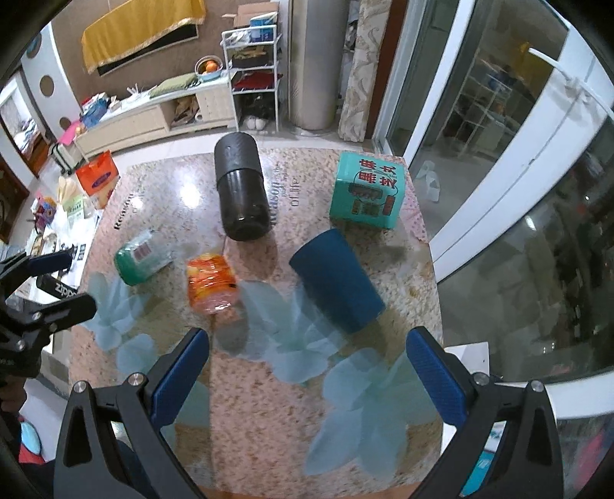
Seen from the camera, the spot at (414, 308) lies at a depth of 0.293 meters.
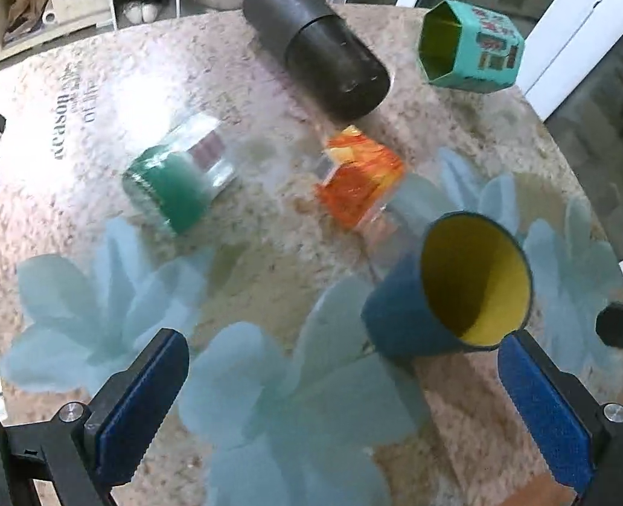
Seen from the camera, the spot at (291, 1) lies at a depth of 0.293 meters.
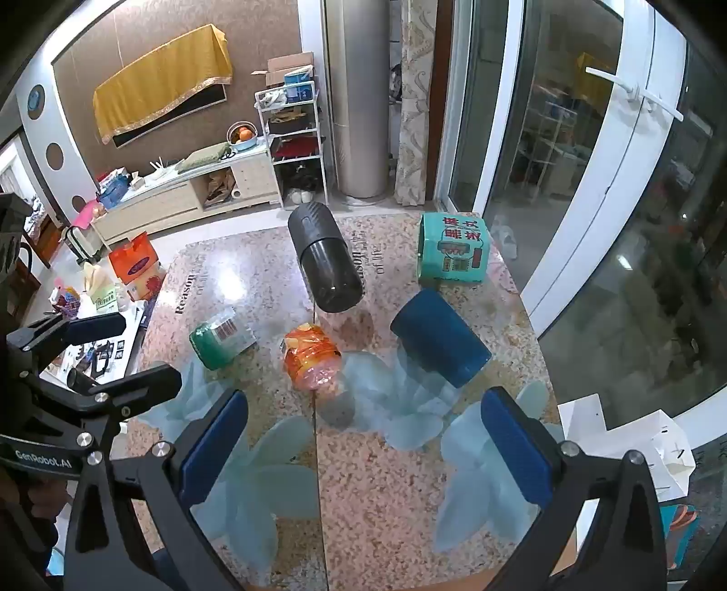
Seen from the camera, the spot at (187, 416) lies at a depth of 0.309 meters.
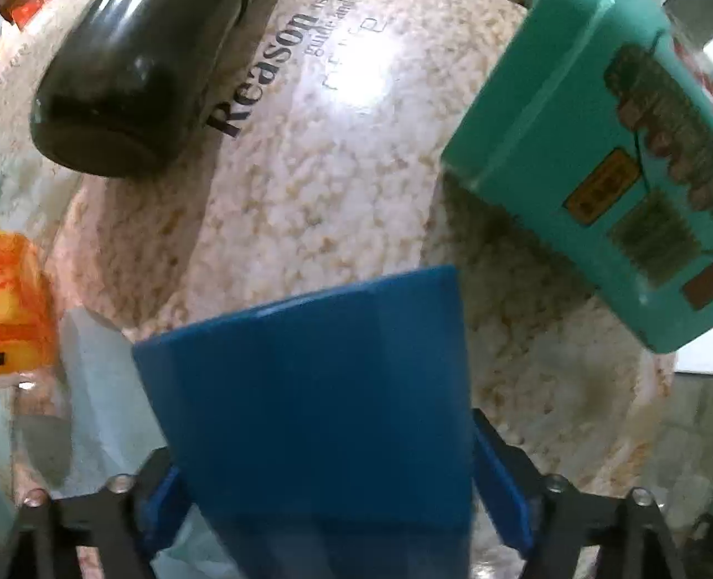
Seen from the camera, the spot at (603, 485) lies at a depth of 0.096 meters.
